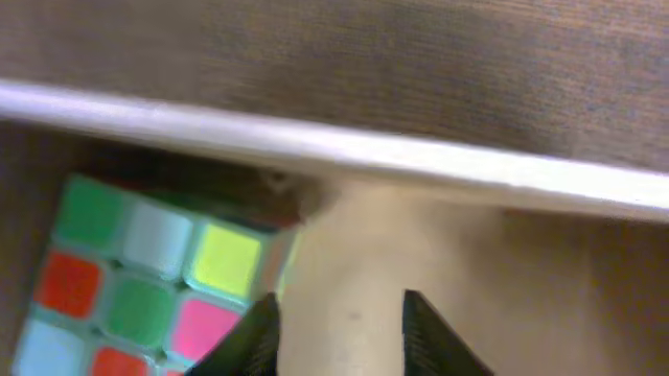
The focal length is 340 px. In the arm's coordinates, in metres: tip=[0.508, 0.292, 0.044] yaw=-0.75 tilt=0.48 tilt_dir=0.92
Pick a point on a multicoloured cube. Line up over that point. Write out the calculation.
Multicoloured cube: at (159, 269)
Spot straight below the gripper: (337, 276)
Error right in the image ~ -0.044 m
Error up in the image ~ 0.012 m
Image right, in the arm's axes = (cos(yaw), sin(yaw)) = (cos(-0.75), sin(-0.75)) = (0.732, -0.682)
Image up, in the arm's axes = (-sin(yaw), cos(yaw)) = (0.682, 0.732)
Move = error right * image right + error up * image up = -0.044 * (0.732, -0.682) + 0.012 * (0.682, 0.732) = (-0.024, 0.039) m
Target = tip + move = (0.508, 0.292) + (-0.024, 0.039) = (0.484, 0.331) m
Distance to move = sqrt((-0.024)**2 + 0.039**2) = 0.046 m
Lined up to begin with (within 0.02 m)? 0.046 >= 0.02, so no
